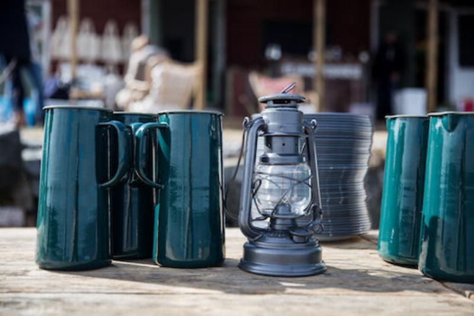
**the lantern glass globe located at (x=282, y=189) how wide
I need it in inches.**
3.0 inches

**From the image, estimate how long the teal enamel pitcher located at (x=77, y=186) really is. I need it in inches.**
8.9 inches

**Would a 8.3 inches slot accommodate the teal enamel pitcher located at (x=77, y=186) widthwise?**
yes

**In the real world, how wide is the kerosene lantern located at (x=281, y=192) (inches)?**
4.4 inches

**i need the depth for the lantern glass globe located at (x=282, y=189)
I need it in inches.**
47.0 inches

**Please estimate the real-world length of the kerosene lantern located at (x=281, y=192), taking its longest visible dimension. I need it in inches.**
10.2 inches

